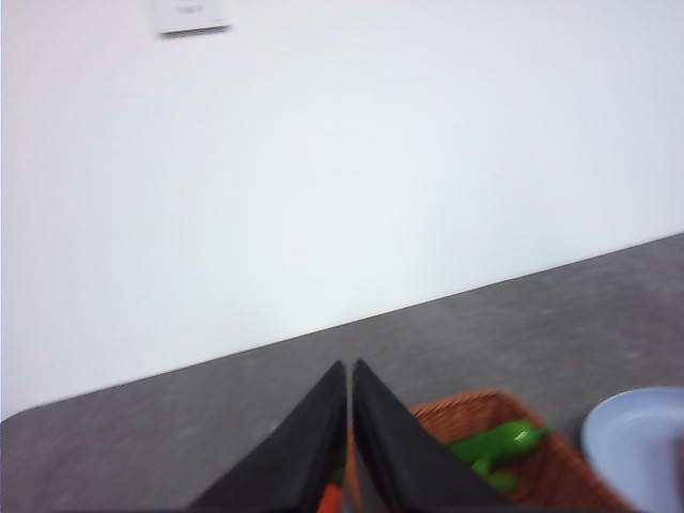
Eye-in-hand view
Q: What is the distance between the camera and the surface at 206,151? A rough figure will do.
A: The surface at 206,151 sits about 0.67 metres away.
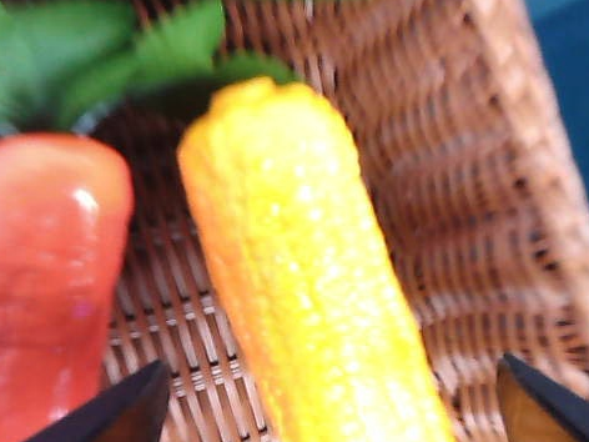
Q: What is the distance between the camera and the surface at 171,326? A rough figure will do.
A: The surface at 171,326 sits about 0.17 metres away.
